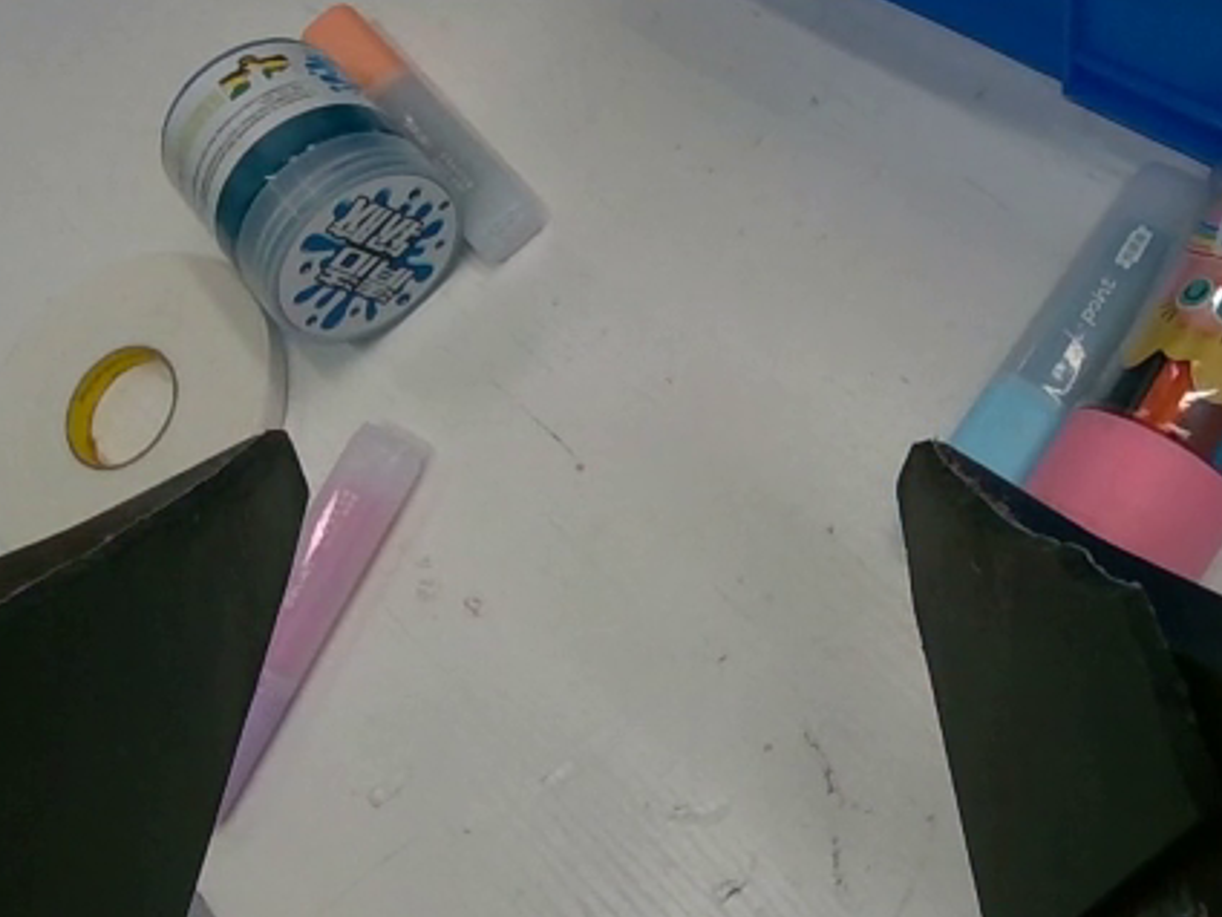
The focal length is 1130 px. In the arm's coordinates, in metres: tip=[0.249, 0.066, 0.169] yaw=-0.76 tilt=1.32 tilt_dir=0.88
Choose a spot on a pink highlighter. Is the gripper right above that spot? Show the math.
Pink highlighter: at (367, 491)
Spot straight below the gripper: (772, 653)
Error right in the image ≈ -0.117 m
Error up in the image ≈ 0.050 m
Image right, in the arm's axes = (cos(yaw), sin(yaw)) = (cos(-0.76), sin(-0.76)) = (0.725, -0.689)
Image up, in the arm's axes = (-sin(yaw), cos(yaw)) = (0.689, 0.725)
Move = error right * image right + error up * image up = -0.117 * (0.725, -0.689) + 0.050 * (0.689, 0.725) = (-0.050, 0.117) m
Goal = tip + move = (0.249, 0.066) + (-0.050, 0.117) = (0.199, 0.183) m
Length of the move = sqrt((-0.050)^2 + 0.117^2) = 0.127 m
Lined up (within 0.02 m)? 0.127 >= 0.02, so no
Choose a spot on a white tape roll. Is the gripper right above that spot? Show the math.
White tape roll: at (148, 370)
Spot straight below the gripper: (772, 653)
Error right in the image ≈ -0.203 m
Error up in the image ≈ 0.097 m
Image right, in the arm's axes = (cos(yaw), sin(yaw)) = (cos(-0.76), sin(-0.76)) = (0.725, -0.689)
Image up, in the arm's axes = (-sin(yaw), cos(yaw)) = (0.689, 0.725)
Move = error right * image right + error up * image up = -0.203 * (0.725, -0.689) + 0.097 * (0.689, 0.725) = (-0.080, 0.210) m
Goal = tip + move = (0.249, 0.066) + (-0.080, 0.210) = (0.169, 0.276) m
Length of the move = sqrt((-0.080)^2 + 0.210^2) = 0.225 m
Lined up (within 0.02 m)? 0.225 >= 0.02, so no
